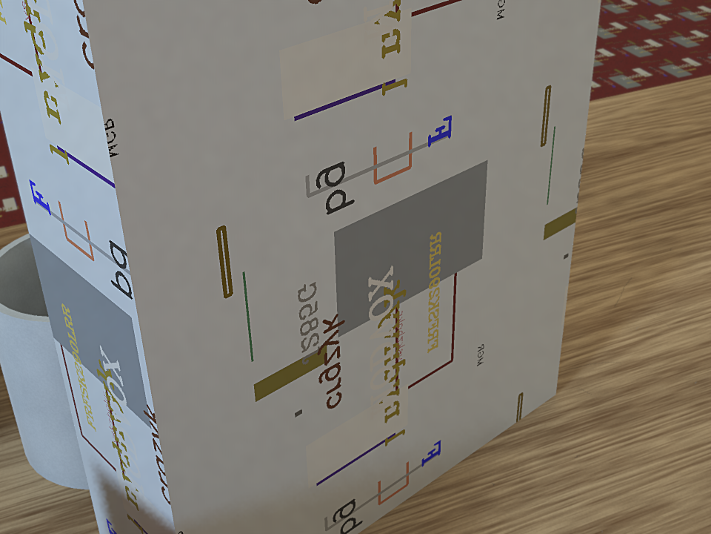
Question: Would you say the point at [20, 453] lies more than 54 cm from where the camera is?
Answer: No.

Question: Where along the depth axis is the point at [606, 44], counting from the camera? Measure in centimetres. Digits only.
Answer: 284.4

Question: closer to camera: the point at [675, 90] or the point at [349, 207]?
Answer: point at [349, 207]

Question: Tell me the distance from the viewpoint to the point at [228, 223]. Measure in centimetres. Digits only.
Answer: 24.7

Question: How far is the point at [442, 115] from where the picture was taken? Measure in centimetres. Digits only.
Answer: 28.6

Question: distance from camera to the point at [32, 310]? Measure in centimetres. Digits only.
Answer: 38.4

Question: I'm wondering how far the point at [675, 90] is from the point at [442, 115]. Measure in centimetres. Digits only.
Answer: 43.4

